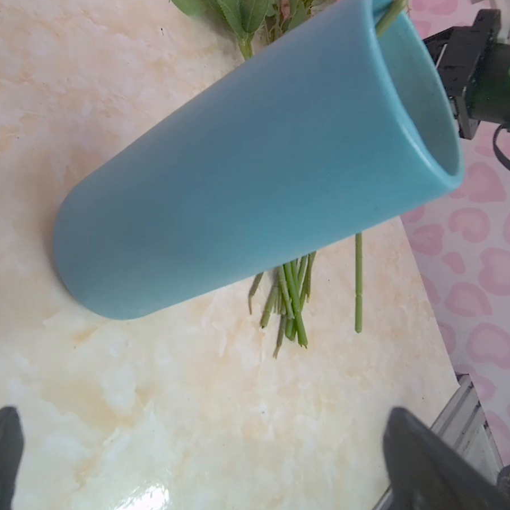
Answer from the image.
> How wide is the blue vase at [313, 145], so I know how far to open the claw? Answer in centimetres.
Maybe 7.6 cm.
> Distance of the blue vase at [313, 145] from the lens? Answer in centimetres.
It's 12.2 cm away.
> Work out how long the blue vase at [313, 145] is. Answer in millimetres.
217 mm end to end.
